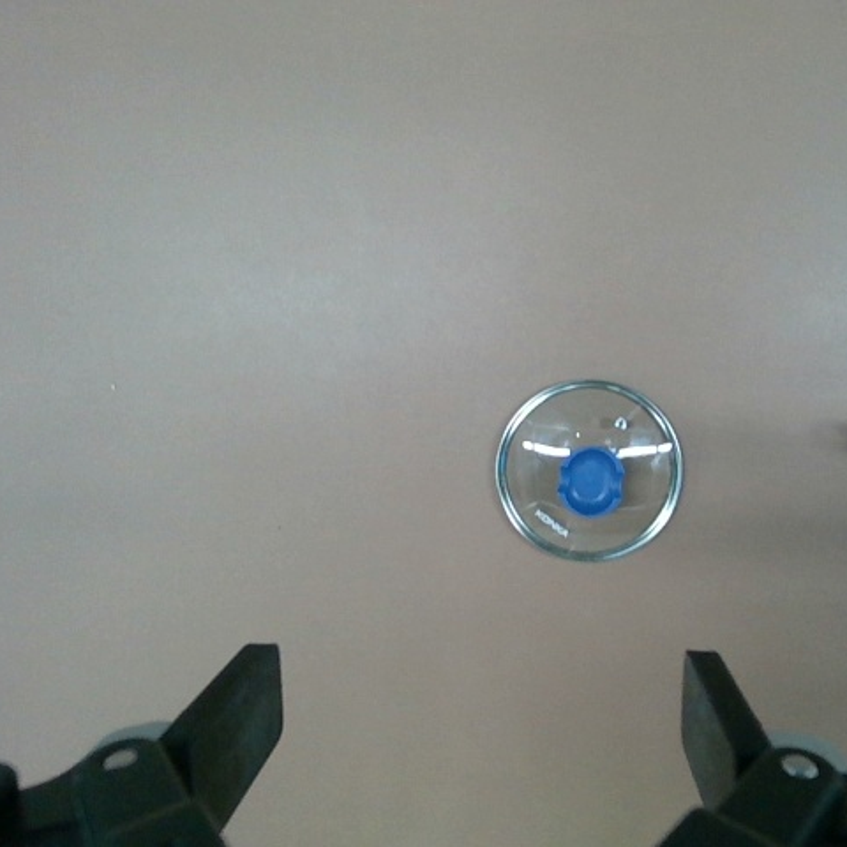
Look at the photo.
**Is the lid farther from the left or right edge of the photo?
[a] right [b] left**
b

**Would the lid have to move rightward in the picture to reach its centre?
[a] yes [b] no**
b

